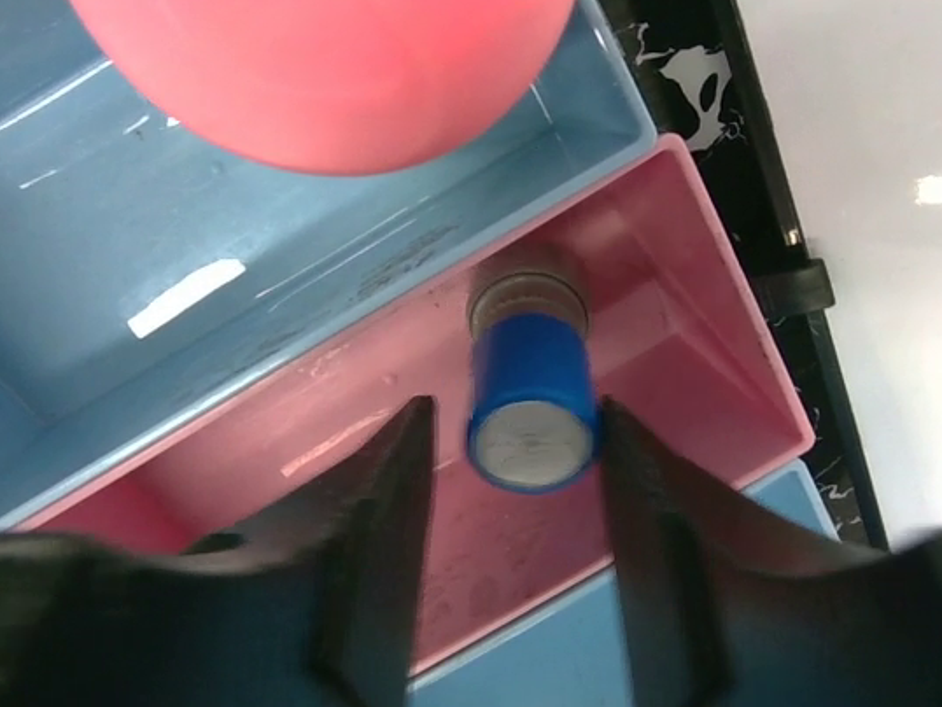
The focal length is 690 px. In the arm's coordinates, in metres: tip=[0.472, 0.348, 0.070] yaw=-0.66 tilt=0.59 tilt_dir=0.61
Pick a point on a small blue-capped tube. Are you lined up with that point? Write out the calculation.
Small blue-capped tube: pixel (531, 412)
Spot straight below the gripper: (513, 413)
Error right in the image ~ 0.000 m
Error up in the image ~ 0.010 m
Image right, in the arm's axes = (cos(yaw), sin(yaw)) = (cos(-0.66), sin(-0.66)) = (0.790, -0.613)
Image up, in the arm's axes = (-sin(yaw), cos(yaw)) = (0.613, 0.790)
Move = error right * image right + error up * image up = 0.000 * (0.790, -0.613) + 0.010 * (0.613, 0.790) = (0.006, 0.008) m
Goal = tip + move = (0.472, 0.348) + (0.006, 0.008) = (0.478, 0.356) m
Distance to move = sqrt(0.006**2 + 0.008**2) = 0.010 m
Lined up (within 0.02 m)? 0.010 < 0.02, so yes
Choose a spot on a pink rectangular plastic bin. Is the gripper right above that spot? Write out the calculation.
Pink rectangular plastic bin: pixel (708, 300)
Spot straight below the gripper: (513, 413)
Error right in the image ~ 0.044 m
Error up in the image ~ 0.023 m
Image right, in the arm's axes = (cos(yaw), sin(yaw)) = (cos(-0.66), sin(-0.66)) = (0.790, -0.613)
Image up, in the arm's axes = (-sin(yaw), cos(yaw)) = (0.613, 0.790)
Move = error right * image right + error up * image up = 0.044 * (0.790, -0.613) + 0.023 * (0.613, 0.790) = (0.049, -0.009) m
Goal = tip + move = (0.472, 0.348) + (0.049, -0.009) = (0.521, 0.339) m
Distance to move = sqrt(0.049**2 + (-0.009)**2) = 0.050 m
Lined up (within 0.02 m)? 0.050 >= 0.02, so no
